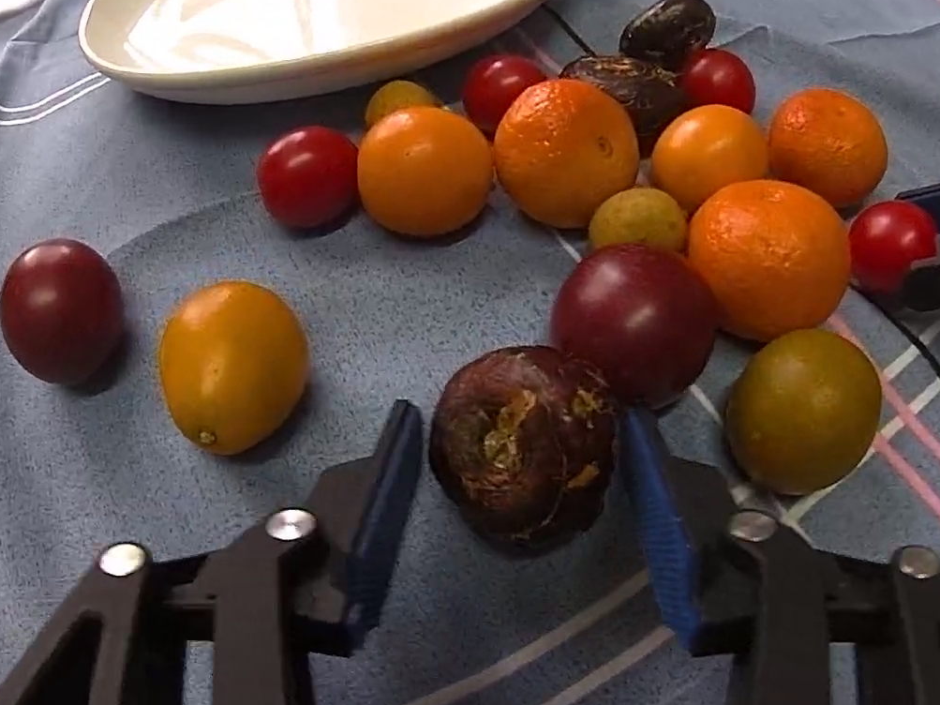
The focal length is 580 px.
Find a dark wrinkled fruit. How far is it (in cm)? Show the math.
Pixel: (525, 421)
Edges: (429, 442), (614, 456)
Span in the image = sqrt((614 - 429)^2 + (456 - 442)^2) = 186 px
Physical span: about 3.6 cm
Distance from the camera = focal length * physical span / span in the image = 580 * 3.6 / 186 = 11.2 cm
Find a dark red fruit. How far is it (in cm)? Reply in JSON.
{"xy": [61, 294], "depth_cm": 11.6}
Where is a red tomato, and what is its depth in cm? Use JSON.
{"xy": [305, 172], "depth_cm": 15.4}
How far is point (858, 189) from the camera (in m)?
0.167
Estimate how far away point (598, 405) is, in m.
0.105
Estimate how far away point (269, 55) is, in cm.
21.8
